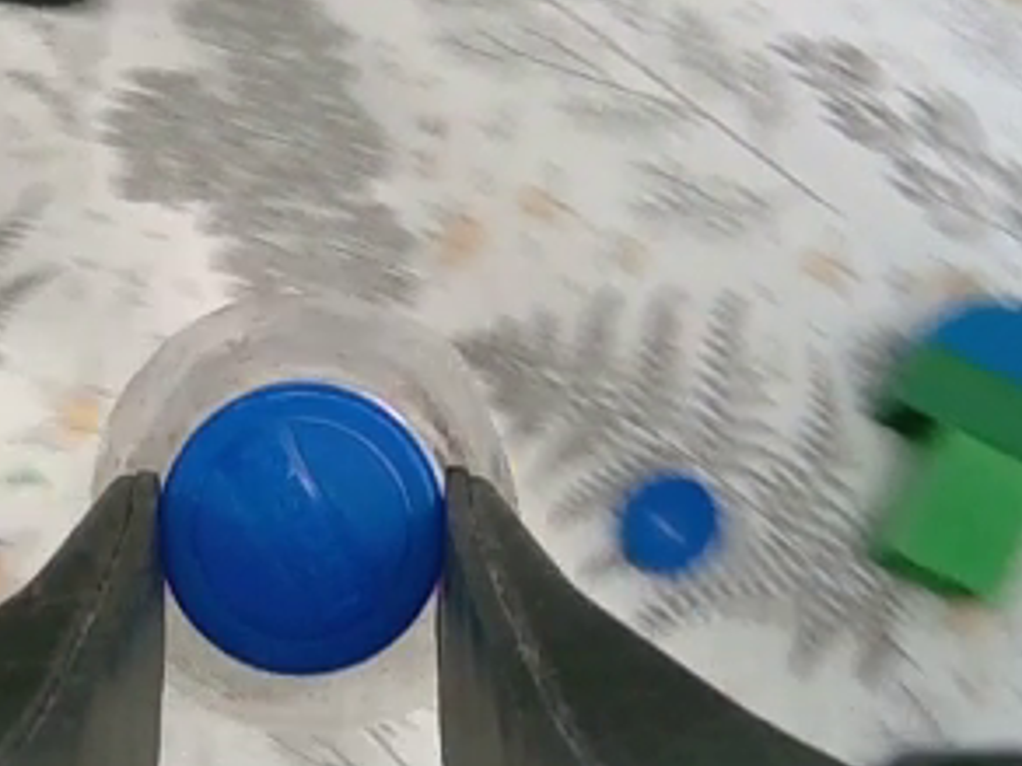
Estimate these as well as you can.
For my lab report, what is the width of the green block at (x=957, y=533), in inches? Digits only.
1.3
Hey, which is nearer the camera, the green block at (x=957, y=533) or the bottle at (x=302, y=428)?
bottle
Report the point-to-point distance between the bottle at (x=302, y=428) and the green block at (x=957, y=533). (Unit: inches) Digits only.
11.5
